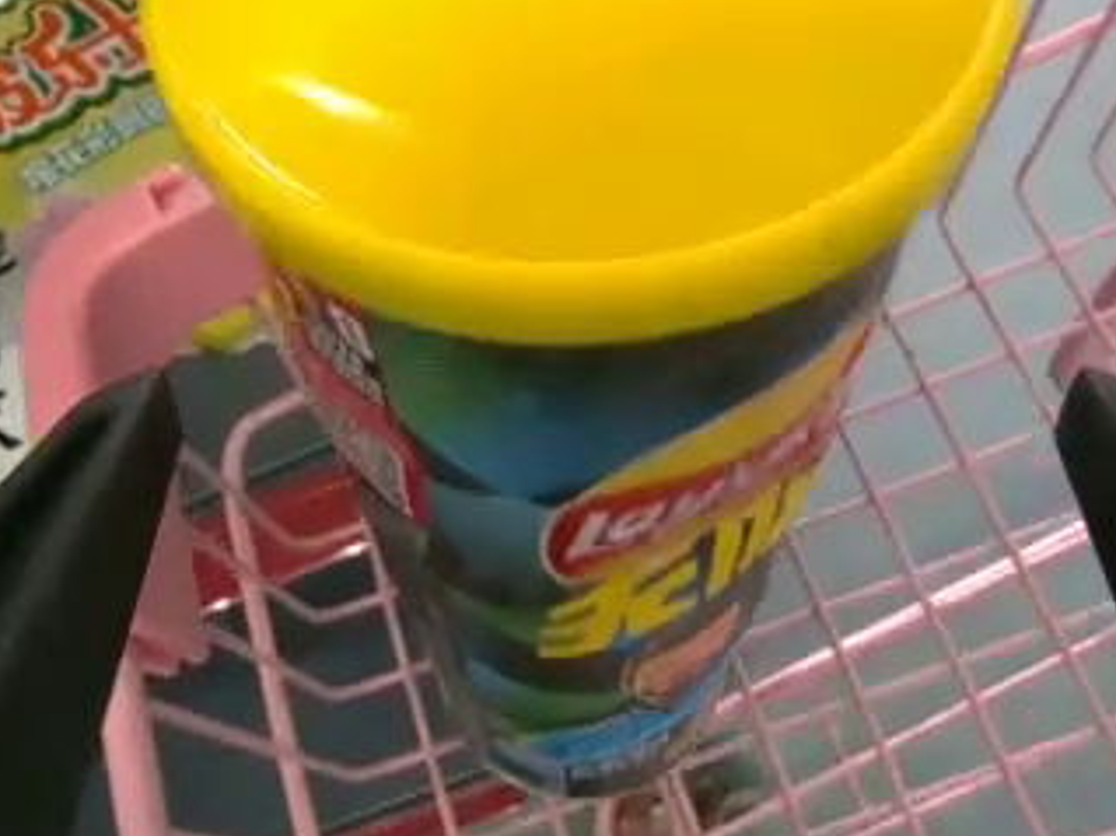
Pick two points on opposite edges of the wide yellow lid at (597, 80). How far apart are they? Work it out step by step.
True size ≈ 5.8 cm
Endpoints: (159, 80), (998, 80)
Apparent size = 998 - 159 = 839 px
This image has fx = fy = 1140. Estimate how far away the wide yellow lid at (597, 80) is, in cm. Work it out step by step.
Depth = focal length · true size / apparent size = 1140 · 5.8 / 839 = 7.9 cm
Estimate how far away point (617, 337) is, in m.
0.076
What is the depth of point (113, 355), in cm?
20.2
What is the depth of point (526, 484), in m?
0.100
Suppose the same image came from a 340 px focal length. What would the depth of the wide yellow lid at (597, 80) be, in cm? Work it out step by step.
Depth = focal length · true size / apparent size = 340 · 5.8 / 839 = 2.4 cm
